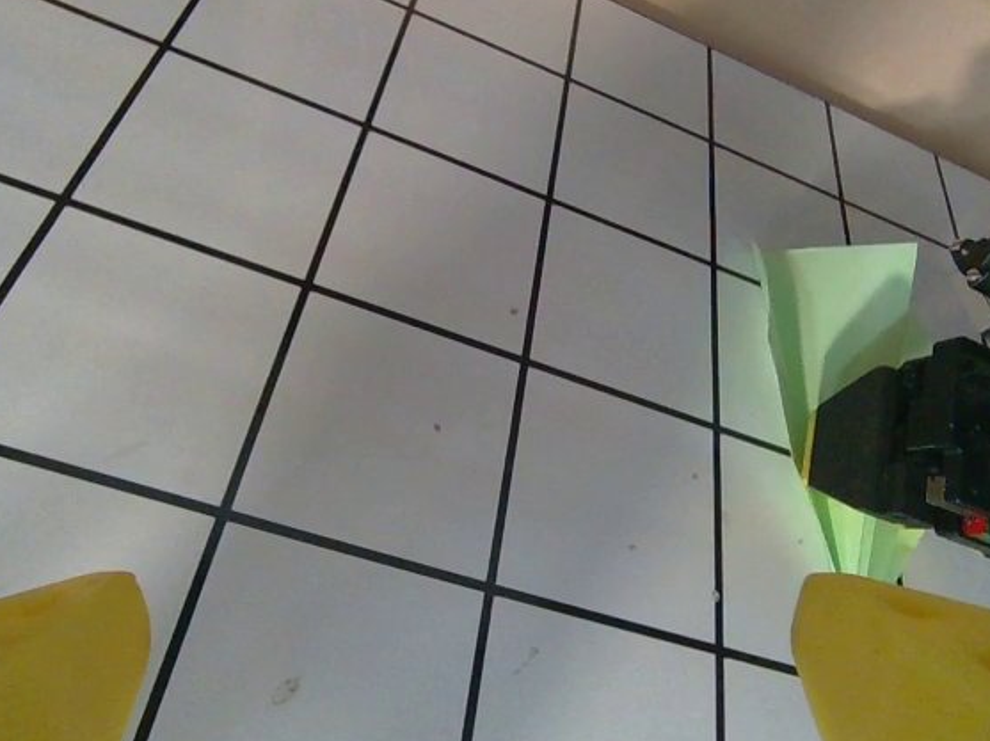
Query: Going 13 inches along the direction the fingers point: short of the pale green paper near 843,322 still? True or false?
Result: False.
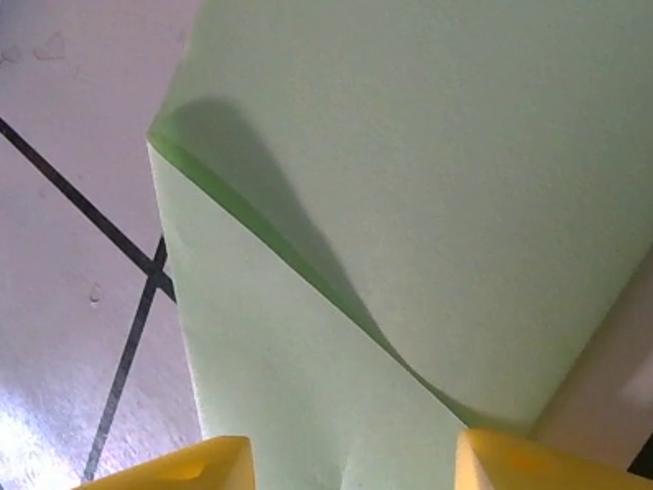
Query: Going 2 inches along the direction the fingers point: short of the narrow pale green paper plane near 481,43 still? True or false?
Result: False.
